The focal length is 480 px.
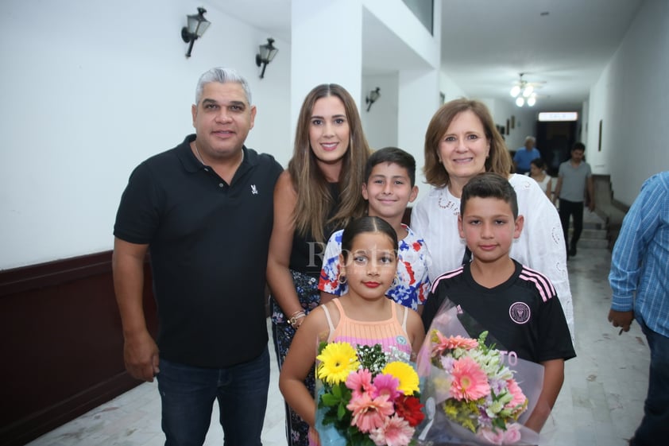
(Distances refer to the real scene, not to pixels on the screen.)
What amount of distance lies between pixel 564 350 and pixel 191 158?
4.28ft

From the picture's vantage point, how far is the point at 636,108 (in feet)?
23.7

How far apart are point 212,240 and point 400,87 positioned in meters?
5.44

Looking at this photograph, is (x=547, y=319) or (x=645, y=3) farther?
(x=645, y=3)

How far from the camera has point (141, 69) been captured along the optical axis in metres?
3.52

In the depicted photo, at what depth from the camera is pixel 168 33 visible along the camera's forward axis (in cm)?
376

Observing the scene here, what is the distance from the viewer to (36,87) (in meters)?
2.77

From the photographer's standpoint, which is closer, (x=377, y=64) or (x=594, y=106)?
(x=377, y=64)

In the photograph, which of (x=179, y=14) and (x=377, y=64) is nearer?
(x=179, y=14)

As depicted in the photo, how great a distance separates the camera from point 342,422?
100 centimetres

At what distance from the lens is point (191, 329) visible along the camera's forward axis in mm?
1647

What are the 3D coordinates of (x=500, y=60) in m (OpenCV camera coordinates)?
(3.60, -3.51, 10.42)

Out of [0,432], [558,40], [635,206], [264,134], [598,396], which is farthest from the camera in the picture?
[558,40]

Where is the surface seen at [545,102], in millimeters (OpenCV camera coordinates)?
(8189, -4657, 18688)

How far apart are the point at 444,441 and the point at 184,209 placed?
1.06 metres

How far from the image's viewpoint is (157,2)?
361 cm

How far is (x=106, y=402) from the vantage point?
328 centimetres

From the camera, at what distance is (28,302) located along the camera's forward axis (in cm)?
275

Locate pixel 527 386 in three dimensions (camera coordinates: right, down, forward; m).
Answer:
(0.45, 0.38, 1.11)

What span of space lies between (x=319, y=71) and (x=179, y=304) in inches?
94.9

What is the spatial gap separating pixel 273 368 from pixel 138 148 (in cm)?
196

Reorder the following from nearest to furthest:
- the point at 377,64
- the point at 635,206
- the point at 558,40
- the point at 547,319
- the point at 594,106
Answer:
the point at 547,319 → the point at 635,206 → the point at 377,64 → the point at 558,40 → the point at 594,106

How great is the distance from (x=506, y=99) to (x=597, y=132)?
178 inches
